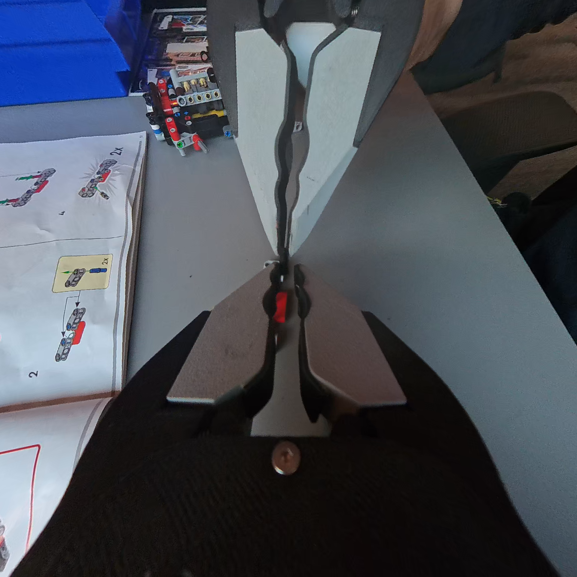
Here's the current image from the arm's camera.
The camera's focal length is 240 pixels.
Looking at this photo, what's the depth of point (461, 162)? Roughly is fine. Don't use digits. Twenty-four centimetres
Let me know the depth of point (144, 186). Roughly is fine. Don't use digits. Twenty-three centimetres
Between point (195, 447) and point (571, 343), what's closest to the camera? Point (195, 447)
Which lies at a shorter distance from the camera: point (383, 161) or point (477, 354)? Point (477, 354)
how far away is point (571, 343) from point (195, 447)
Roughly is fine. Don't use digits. Twenty-five centimetres
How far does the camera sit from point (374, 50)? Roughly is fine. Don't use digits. Ten centimetres
